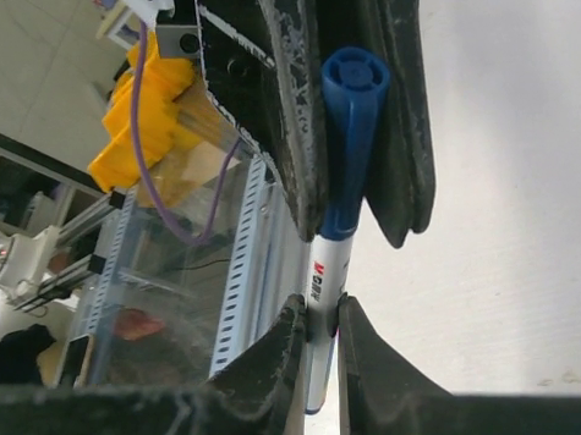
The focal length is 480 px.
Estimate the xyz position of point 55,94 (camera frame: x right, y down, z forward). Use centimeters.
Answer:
(-121.1, -63.2, 260.3)

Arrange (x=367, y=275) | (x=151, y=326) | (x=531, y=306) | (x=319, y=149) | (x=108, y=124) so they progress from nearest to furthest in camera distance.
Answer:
(x=319, y=149), (x=531, y=306), (x=367, y=275), (x=151, y=326), (x=108, y=124)

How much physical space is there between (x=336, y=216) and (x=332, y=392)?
26.0 cm

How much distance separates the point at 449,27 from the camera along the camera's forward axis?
404mm

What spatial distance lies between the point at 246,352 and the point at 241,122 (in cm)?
6.0

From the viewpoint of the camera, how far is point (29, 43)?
8.413ft

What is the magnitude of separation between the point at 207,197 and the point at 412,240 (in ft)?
1.196

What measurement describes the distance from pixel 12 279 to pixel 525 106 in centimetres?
97.9

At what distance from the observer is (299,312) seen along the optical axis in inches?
4.94

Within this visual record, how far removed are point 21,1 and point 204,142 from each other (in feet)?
7.937

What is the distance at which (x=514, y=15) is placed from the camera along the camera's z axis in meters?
0.353

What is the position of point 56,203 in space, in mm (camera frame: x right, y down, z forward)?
(-1218, -69, 2593)

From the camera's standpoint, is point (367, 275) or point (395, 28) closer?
point (395, 28)

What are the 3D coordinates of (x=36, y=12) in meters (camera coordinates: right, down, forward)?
(-1.298, -1.045, 2.610)

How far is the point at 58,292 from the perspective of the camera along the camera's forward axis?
914 mm

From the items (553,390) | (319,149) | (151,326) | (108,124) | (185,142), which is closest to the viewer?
(319,149)

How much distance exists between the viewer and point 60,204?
8.435ft

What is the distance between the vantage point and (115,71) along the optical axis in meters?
2.866

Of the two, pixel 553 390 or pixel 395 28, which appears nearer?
pixel 395 28

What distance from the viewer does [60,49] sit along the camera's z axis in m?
2.667

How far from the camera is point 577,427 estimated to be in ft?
0.100

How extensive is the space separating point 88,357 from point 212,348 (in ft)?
0.944

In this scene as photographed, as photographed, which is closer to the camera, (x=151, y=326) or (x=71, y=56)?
(x=151, y=326)
